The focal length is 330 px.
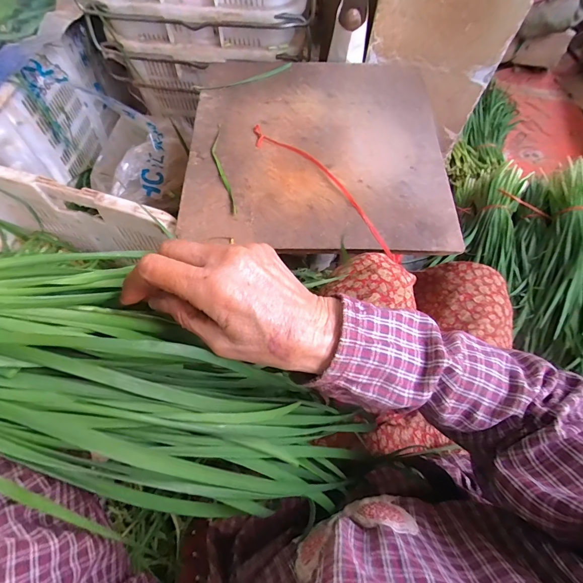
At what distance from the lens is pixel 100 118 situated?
0.979m

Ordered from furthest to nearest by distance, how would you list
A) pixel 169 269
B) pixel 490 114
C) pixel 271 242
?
pixel 490 114 → pixel 271 242 → pixel 169 269

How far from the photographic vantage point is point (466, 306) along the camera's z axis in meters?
0.480

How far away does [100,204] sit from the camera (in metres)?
0.535

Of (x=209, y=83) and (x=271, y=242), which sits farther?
(x=209, y=83)

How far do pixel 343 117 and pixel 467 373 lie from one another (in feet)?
1.671

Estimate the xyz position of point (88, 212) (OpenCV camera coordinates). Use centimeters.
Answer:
(-35.9, -14.0, 59.0)

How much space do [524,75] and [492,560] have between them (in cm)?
150.8

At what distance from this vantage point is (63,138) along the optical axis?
0.848 meters

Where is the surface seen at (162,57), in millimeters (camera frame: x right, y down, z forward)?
(-302, -546, 780)

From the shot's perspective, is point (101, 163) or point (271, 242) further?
point (101, 163)

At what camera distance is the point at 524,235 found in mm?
802

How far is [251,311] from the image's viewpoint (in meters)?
0.197

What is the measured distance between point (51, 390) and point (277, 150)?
48.6 cm

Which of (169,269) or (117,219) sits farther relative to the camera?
(117,219)

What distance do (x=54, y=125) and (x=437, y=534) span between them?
106.3 centimetres

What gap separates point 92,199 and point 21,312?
41.9cm

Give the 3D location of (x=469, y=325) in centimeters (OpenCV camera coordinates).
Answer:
(24.9, 4.8, 46.7)

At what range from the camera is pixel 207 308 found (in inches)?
7.67

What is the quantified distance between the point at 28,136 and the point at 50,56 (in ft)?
0.613

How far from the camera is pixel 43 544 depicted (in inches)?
8.53

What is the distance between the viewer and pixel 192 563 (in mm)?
442

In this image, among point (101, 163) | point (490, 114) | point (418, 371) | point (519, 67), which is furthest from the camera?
point (519, 67)
